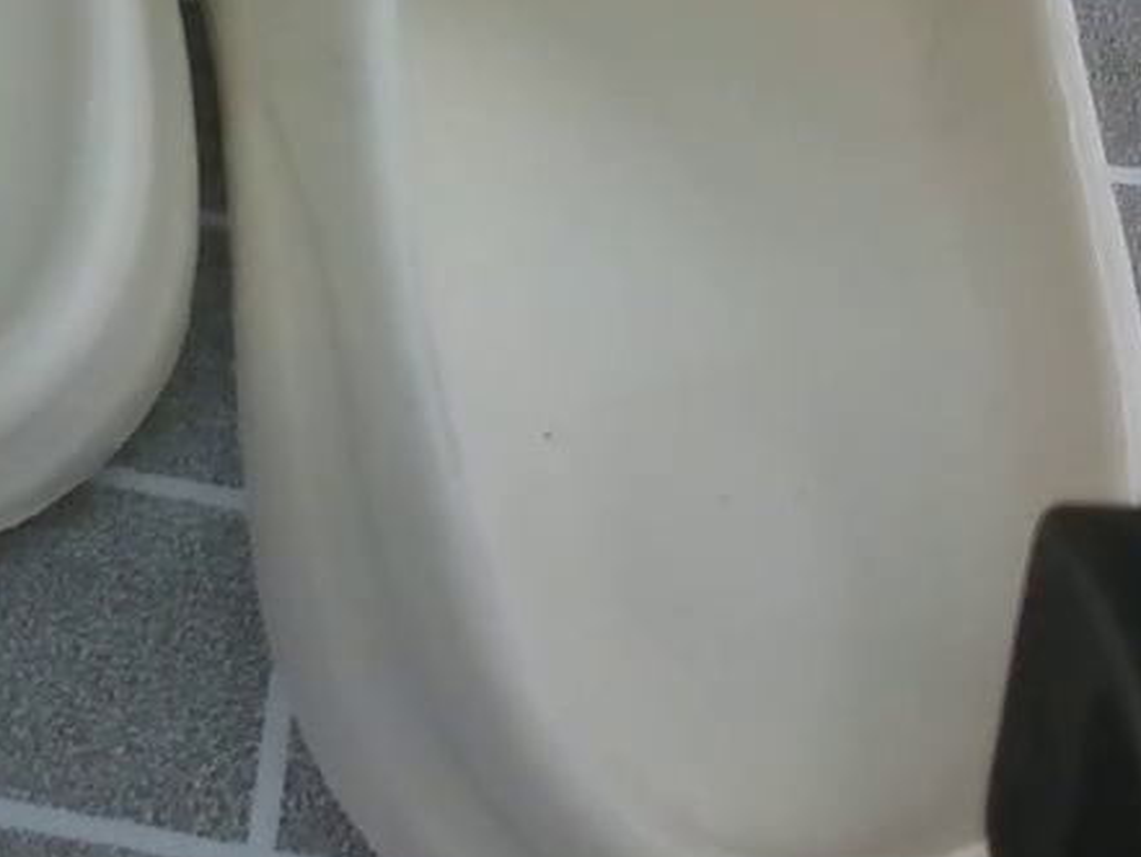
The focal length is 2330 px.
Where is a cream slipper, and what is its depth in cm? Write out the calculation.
Location: (673, 133)
Endpoints: (234, 230), (1096, 117)
Span in pixels = √((1096 − 234)² + (230 − 117)²) = 869 px
Physical span ≈ 9.5 cm
Depth = focal length × physical span / span in pixels = 2330 × 9.5 / 869 = 25.5 cm
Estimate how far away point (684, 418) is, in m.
0.244
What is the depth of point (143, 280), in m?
0.237
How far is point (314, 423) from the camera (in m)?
0.232
